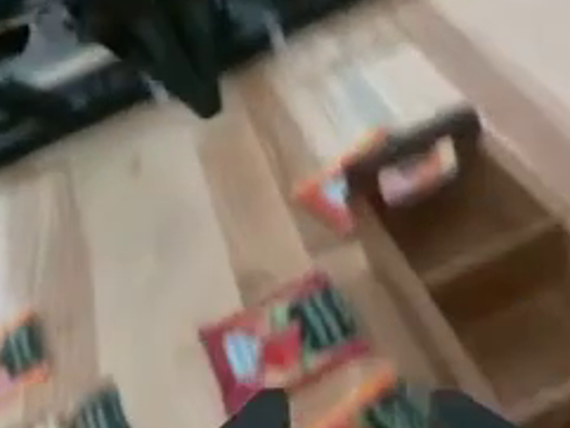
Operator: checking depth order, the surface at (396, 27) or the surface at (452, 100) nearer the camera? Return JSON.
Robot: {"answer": "surface at (452, 100)"}
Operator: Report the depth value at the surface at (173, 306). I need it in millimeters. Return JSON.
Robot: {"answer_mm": 435}
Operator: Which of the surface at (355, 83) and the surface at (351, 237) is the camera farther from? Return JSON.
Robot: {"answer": "surface at (355, 83)"}
